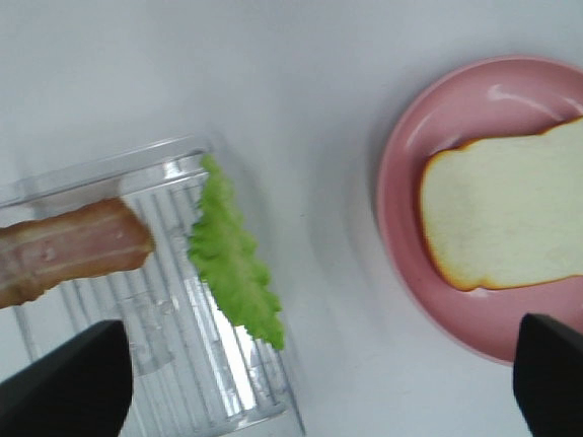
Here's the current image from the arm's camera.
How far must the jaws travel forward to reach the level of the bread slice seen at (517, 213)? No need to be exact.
Still 8 in.
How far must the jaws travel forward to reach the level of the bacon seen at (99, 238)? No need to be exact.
Still 8 in.
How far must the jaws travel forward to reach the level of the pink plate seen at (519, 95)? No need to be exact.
Still 10 in.
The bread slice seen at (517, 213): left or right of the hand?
Right!
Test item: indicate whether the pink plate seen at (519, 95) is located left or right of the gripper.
Right.
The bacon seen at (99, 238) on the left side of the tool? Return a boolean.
True
